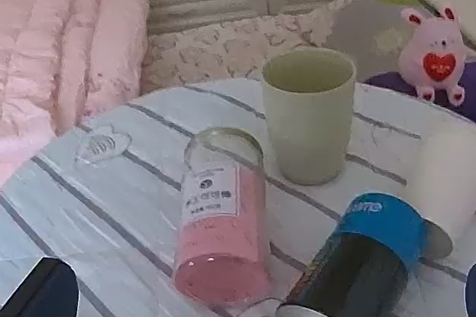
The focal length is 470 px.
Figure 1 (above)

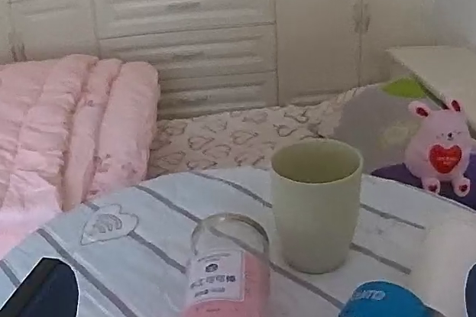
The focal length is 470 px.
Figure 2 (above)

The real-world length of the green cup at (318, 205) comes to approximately 12.1 cm.
